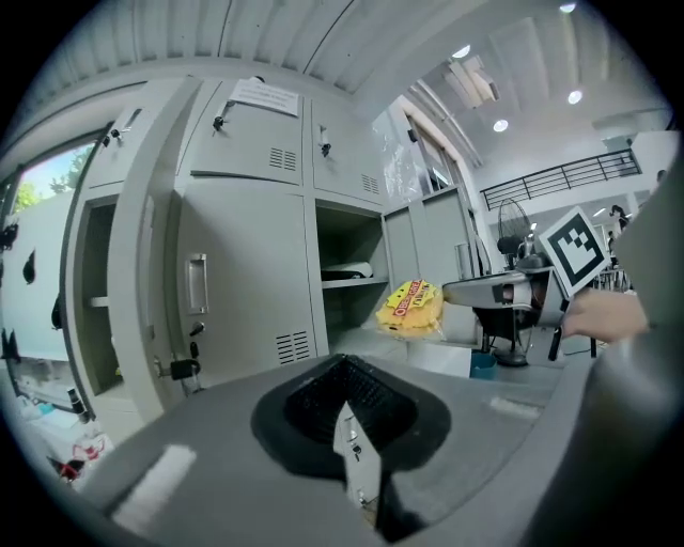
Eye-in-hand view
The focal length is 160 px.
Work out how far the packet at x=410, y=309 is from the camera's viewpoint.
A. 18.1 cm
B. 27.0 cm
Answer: A.
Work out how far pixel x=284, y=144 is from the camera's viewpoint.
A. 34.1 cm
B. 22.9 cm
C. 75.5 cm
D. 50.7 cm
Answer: A.
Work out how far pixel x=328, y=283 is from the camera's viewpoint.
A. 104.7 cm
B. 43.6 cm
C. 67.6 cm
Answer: B.
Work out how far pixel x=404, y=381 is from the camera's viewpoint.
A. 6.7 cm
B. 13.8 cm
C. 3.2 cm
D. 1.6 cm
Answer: A.
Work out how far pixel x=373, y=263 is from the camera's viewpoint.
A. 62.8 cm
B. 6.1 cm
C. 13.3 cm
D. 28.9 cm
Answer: A.
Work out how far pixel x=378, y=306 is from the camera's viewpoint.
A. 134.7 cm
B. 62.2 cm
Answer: B.
